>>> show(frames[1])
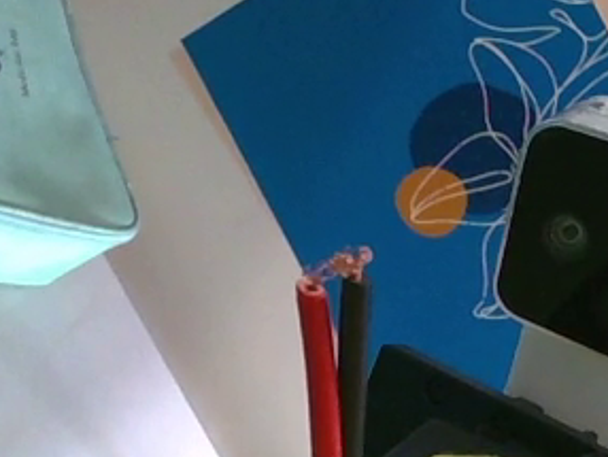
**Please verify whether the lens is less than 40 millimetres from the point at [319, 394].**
No

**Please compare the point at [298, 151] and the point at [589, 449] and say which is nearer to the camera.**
The point at [589, 449]

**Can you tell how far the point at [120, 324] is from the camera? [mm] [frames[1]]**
Around 696 millimetres

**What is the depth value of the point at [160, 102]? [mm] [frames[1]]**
Around 773 millimetres

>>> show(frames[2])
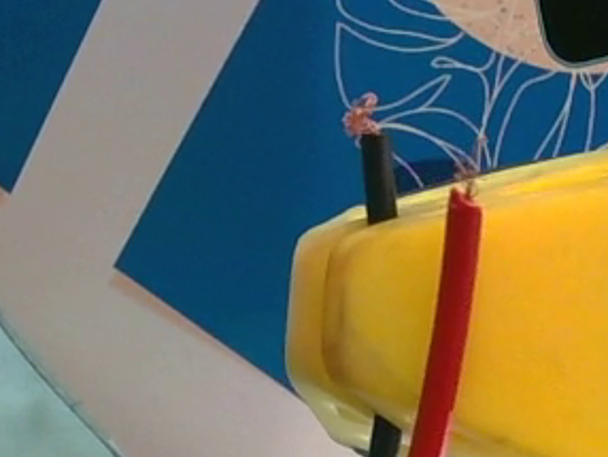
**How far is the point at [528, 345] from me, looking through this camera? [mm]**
Around 77 millimetres

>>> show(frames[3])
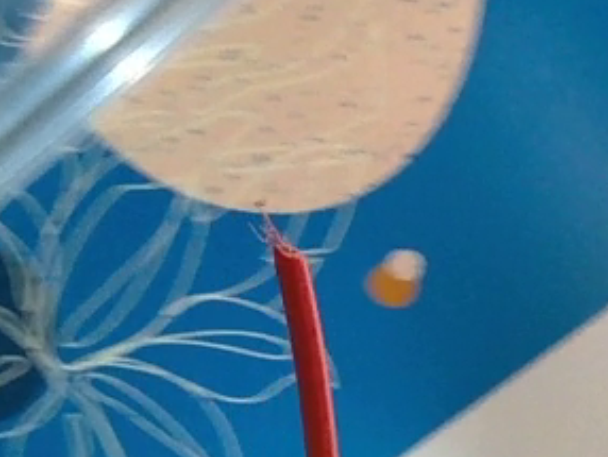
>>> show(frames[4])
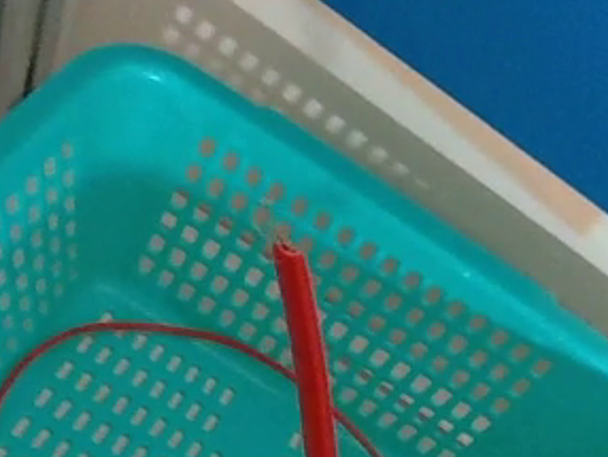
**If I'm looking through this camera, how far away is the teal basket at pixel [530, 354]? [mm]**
Around 325 millimetres

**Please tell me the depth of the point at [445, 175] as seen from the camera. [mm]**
Around 362 millimetres

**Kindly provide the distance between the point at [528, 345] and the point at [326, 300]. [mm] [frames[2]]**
Around 20 millimetres

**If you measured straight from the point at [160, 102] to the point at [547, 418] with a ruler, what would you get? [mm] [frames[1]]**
Around 648 millimetres

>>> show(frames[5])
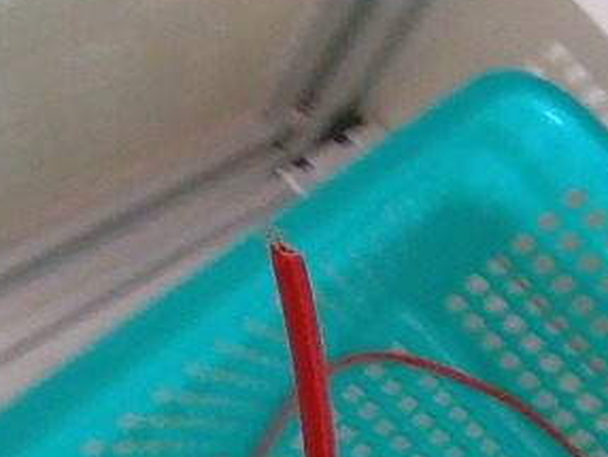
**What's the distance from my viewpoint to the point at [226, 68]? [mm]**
Around 367 millimetres

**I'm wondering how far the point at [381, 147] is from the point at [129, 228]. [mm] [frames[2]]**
Around 647 millimetres

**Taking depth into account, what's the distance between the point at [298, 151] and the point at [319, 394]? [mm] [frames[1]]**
Around 674 millimetres

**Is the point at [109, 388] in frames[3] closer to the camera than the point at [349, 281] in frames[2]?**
No

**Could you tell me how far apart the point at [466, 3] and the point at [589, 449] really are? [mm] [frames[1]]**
Around 584 millimetres

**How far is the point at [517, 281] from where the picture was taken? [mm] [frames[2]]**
Around 78 millimetres

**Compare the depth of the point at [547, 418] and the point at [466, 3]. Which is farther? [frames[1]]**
The point at [466, 3]

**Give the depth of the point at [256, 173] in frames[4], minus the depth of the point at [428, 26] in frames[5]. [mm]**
-63 millimetres

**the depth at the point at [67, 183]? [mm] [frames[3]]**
Around 456 millimetres

